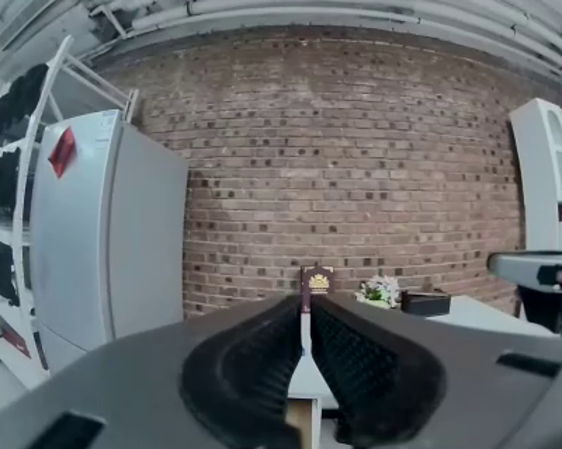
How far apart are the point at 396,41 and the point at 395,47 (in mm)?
66

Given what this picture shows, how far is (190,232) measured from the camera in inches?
46.58

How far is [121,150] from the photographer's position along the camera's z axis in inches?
24.81

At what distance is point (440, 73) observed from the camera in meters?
0.968

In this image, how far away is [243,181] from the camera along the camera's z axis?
1141 mm

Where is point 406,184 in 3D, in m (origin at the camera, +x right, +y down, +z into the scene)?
(0.691, -0.205, 1.030)

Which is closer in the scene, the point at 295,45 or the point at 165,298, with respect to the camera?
the point at 165,298

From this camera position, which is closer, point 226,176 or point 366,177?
point 366,177

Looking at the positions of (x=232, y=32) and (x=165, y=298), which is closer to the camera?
(x=165, y=298)

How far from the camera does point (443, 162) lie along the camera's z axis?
99.5 cm

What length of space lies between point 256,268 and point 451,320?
37.89 inches

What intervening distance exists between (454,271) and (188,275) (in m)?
1.519

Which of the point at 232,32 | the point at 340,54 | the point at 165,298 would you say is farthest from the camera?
the point at 232,32

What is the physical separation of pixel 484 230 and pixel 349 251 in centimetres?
87.5

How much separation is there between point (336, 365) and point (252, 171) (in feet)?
3.665

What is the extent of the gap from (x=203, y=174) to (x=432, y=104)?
4.854 feet

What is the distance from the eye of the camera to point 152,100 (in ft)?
4.012

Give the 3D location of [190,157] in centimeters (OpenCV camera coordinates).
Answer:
(-54.9, -38.4, 118.2)

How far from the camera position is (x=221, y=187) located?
1157mm

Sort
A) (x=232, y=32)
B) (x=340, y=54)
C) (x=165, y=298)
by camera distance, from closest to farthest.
(x=165, y=298) < (x=340, y=54) < (x=232, y=32)

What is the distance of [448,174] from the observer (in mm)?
993

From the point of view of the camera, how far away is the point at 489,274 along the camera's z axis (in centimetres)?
96.7

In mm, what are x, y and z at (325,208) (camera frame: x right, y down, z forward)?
(231, -82, 1089)
